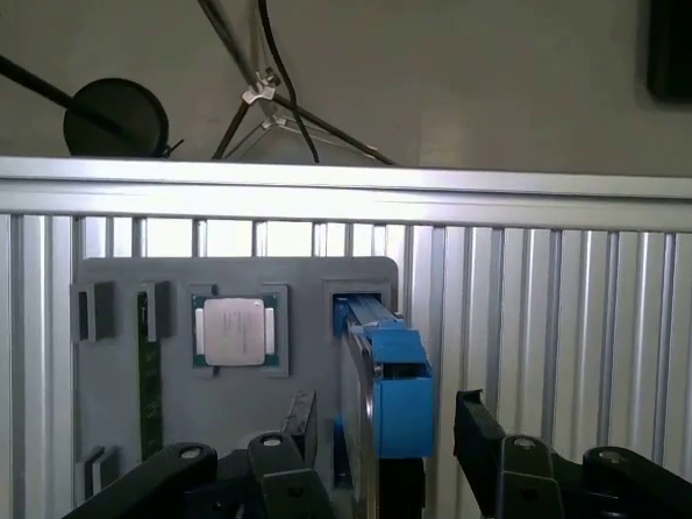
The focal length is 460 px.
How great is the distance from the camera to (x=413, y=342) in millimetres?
165

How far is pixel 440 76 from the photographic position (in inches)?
44.15

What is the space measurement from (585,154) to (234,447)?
1.146m

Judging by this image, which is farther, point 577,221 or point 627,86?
point 627,86

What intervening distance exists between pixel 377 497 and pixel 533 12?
1.278 metres

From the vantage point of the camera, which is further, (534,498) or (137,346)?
(137,346)

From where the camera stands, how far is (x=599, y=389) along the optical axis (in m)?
0.311

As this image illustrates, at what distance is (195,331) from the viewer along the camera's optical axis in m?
0.284

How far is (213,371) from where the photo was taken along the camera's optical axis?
0.289m

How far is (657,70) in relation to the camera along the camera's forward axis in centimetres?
108.5

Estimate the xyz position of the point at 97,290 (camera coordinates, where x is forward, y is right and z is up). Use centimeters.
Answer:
(27.4, -15.0, -1.9)

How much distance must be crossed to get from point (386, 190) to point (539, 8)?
1.103 m

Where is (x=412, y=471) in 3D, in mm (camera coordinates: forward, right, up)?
(155, 23, -73)

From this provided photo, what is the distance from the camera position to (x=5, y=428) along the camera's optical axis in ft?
0.993

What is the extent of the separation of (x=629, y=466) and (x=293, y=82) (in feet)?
3.733

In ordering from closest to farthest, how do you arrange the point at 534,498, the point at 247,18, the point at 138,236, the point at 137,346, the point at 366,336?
the point at 534,498 → the point at 366,336 → the point at 137,346 → the point at 138,236 → the point at 247,18

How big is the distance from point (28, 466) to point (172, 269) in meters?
0.167

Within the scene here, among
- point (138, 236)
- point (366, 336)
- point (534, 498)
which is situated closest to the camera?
point (534, 498)

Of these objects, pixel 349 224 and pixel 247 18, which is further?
pixel 247 18

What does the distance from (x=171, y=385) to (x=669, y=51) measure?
1.305 metres

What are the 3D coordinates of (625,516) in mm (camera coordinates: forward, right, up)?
(92, 57, -53)

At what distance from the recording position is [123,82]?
3.497ft

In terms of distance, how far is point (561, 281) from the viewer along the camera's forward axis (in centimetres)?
30.8
